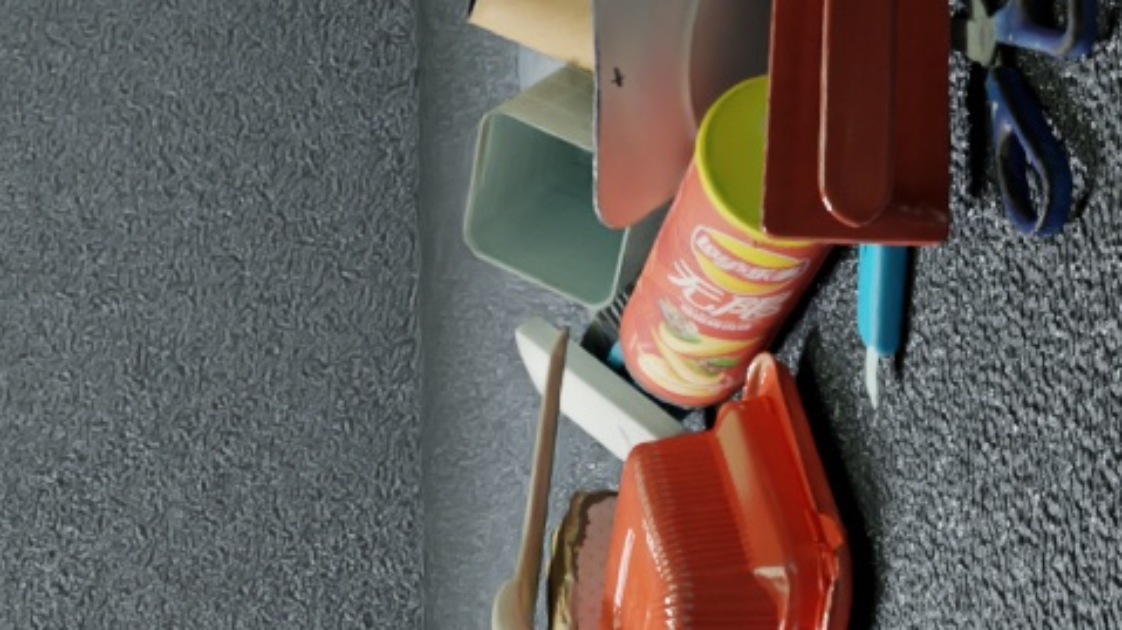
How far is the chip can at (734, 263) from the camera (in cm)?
92.1
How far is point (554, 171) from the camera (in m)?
1.063
